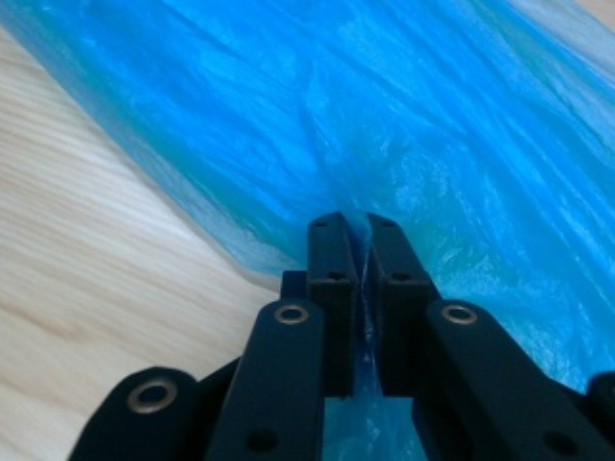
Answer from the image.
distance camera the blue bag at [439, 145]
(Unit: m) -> 0.130 m
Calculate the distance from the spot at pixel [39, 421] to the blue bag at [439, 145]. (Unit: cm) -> 13.2 cm
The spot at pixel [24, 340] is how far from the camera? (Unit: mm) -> 107 mm
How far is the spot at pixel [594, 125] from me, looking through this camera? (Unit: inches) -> 5.2 in
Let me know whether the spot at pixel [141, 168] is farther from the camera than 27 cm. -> no
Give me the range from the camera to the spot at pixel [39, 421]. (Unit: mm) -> 100 mm
